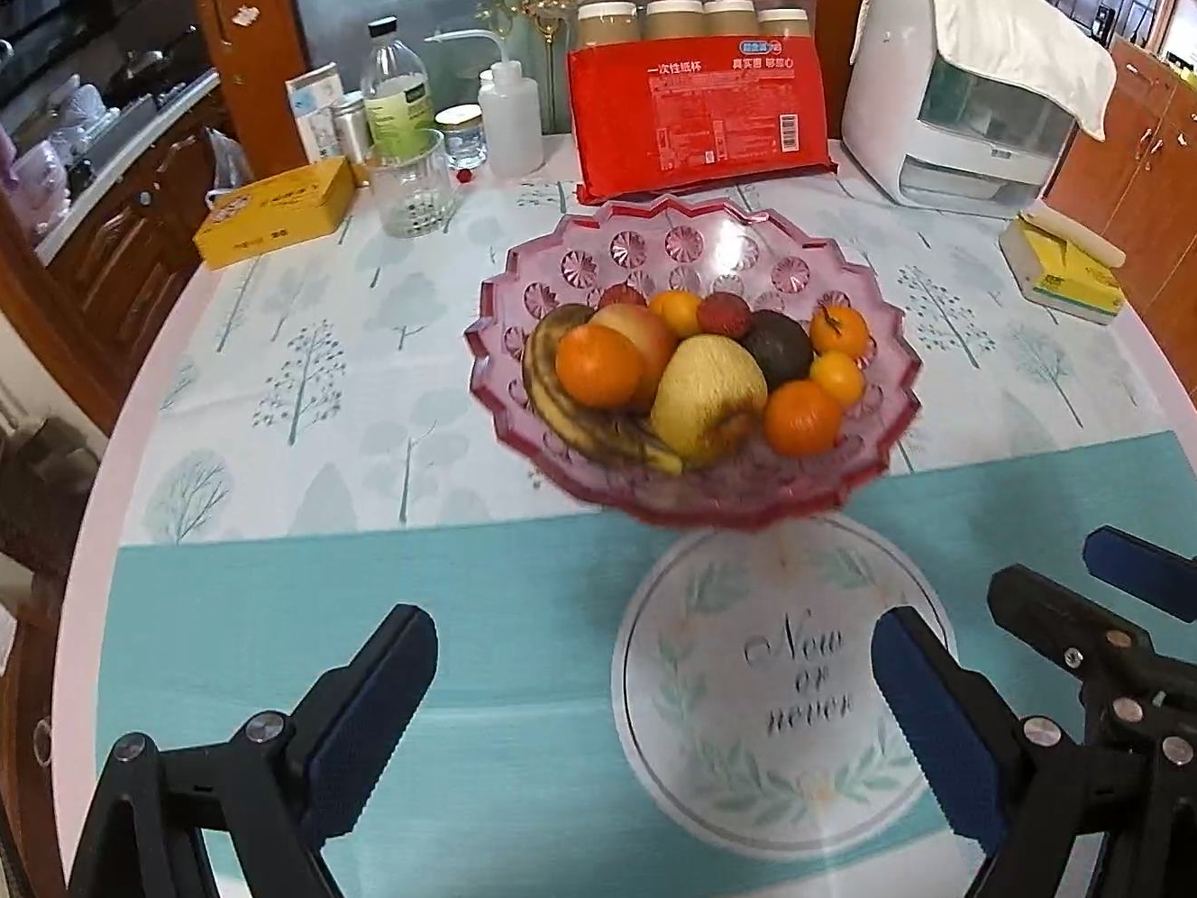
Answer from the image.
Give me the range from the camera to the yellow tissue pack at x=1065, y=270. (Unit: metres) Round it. 0.43 m.
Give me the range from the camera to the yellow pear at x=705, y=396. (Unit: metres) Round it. 0.29 m.
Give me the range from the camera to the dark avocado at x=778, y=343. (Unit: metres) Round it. 0.33 m.
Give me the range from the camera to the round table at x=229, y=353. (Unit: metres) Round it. 0.39 m.
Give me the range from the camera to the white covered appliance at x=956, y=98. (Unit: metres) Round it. 0.41 m.
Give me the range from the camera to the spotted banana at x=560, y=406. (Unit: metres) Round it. 0.29 m.
